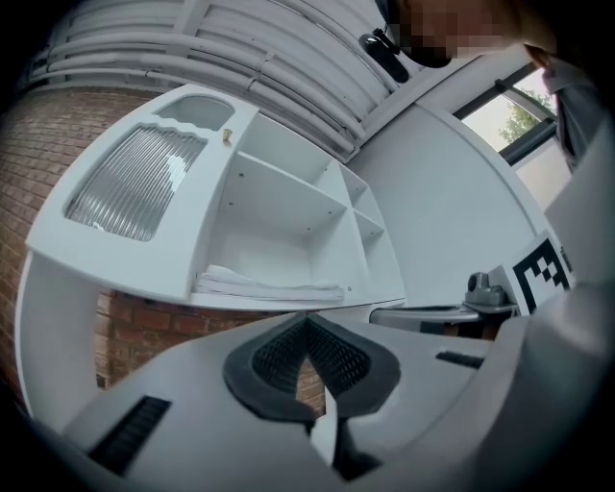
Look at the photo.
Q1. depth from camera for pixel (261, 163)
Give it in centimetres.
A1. 31.7 cm.

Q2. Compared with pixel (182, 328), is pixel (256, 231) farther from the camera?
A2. Yes.

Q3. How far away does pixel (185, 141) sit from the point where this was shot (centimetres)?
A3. 20.3 cm.

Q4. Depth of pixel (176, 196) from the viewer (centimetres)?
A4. 16.1 cm.

